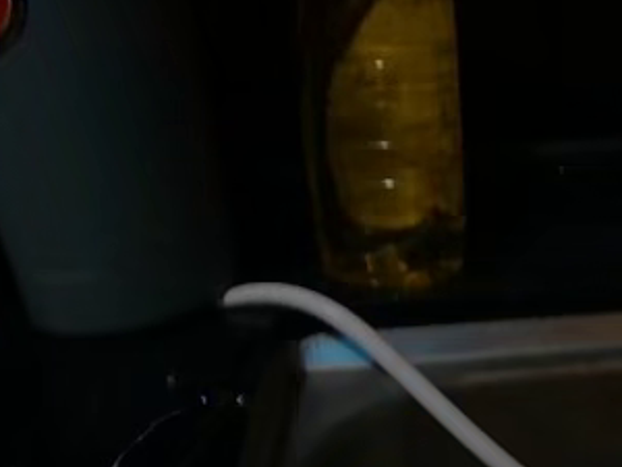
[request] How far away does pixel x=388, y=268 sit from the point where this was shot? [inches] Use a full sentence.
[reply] The camera sees pixel x=388, y=268 at a depth of 17.3 in.
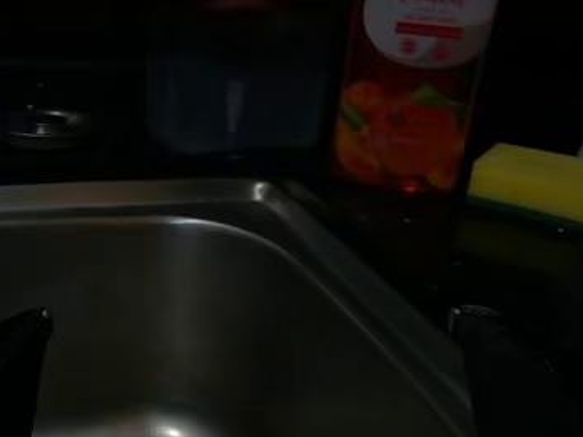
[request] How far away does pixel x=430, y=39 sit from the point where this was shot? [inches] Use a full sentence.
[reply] The camera sees pixel x=430, y=39 at a depth of 16.9 in.
